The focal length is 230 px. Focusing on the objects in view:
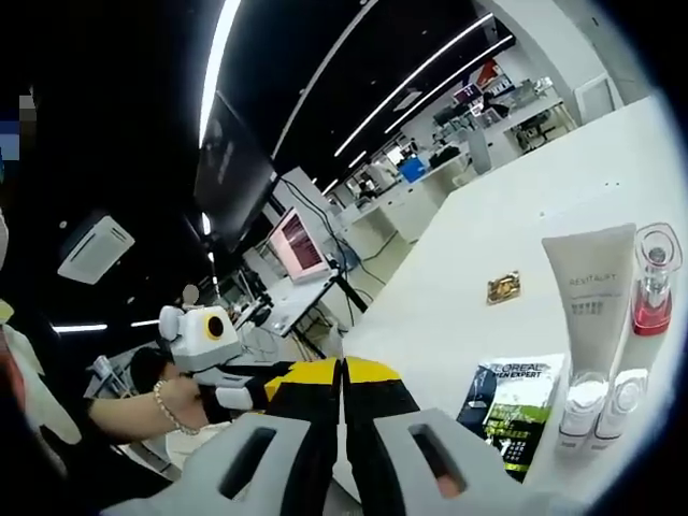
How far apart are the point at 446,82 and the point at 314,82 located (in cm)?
389.2

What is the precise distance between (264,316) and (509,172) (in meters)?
1.122

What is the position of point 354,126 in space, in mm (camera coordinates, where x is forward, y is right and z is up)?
(4587, 316, 3046)

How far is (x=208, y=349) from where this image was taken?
0.190m

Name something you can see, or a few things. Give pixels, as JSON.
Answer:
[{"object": "bracelet", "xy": [162, 405]}, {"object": "white Revitalift tube", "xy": [588, 294]}]

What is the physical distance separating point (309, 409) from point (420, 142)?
6129mm

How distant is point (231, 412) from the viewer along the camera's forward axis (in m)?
0.196

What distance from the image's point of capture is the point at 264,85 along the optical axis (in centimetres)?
200.9

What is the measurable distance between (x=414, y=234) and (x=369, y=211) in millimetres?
856

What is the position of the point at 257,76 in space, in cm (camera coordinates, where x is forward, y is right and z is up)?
(179.8, -92.0, 202.5)

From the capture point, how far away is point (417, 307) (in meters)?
0.474

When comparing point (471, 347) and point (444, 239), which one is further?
point (444, 239)

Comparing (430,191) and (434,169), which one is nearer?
(434,169)

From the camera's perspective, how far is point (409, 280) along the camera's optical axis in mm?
619

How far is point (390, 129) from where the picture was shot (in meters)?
5.016

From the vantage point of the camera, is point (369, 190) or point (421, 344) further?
point (369, 190)

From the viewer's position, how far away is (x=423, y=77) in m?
3.777

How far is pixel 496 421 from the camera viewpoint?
0.150 metres
